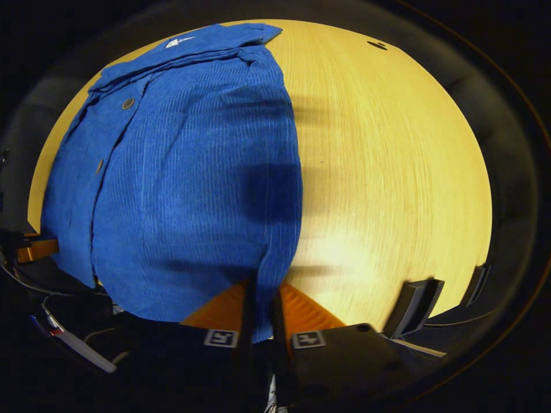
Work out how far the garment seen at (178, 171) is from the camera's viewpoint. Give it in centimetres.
13.5 cm.

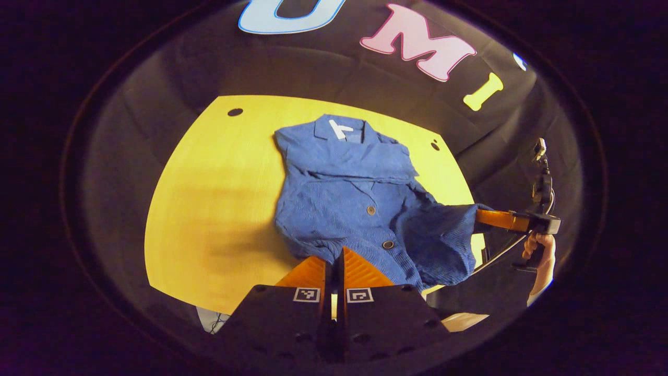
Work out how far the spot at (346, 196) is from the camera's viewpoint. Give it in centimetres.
35.4 cm.

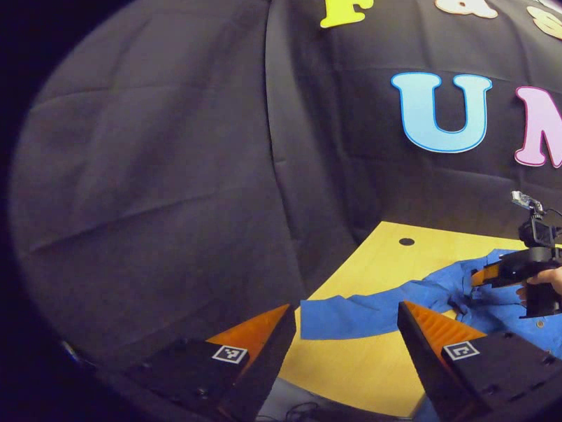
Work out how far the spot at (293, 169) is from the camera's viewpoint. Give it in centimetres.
78.4 cm.

